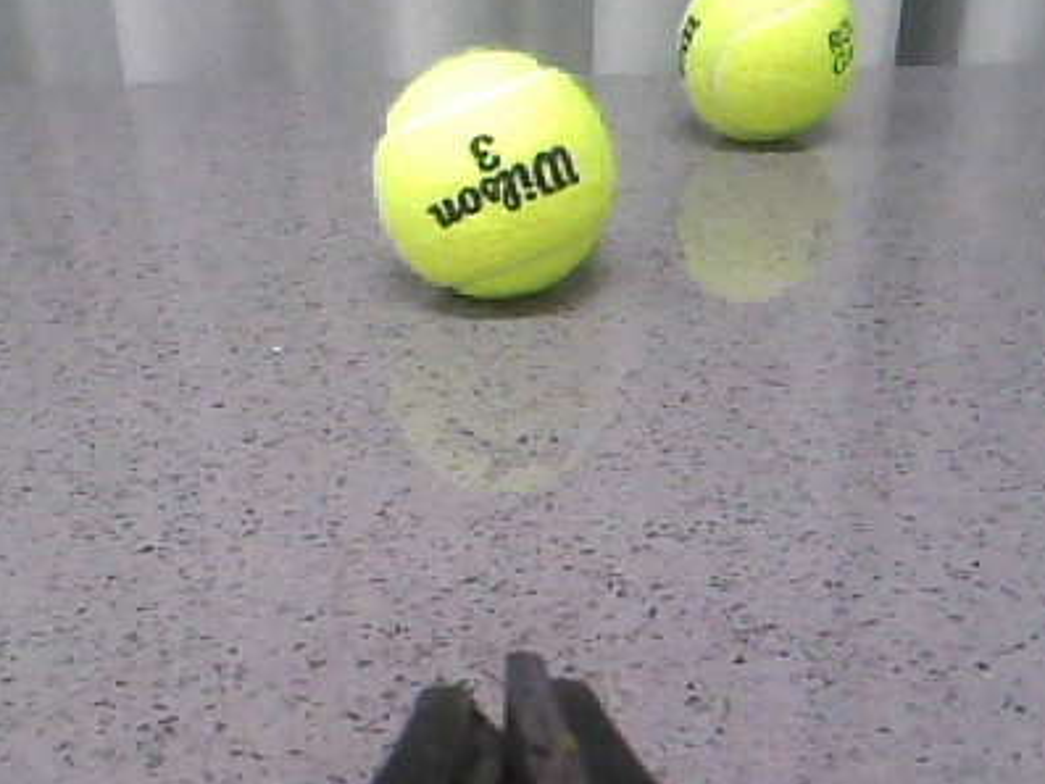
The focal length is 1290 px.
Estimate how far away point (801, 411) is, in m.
0.309
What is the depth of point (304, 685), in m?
0.225
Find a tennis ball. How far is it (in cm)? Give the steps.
Pixel: (490, 164)
Opposite edges: (494, 51), (494, 295)
Size in pixels = 295 - 51 = 244 px
Real size ≈ 6.7 cm
Depth = focal length · real size / size in pixels = 1290 · 6.7 / 244 = 35.4 cm
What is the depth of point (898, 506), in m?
0.269
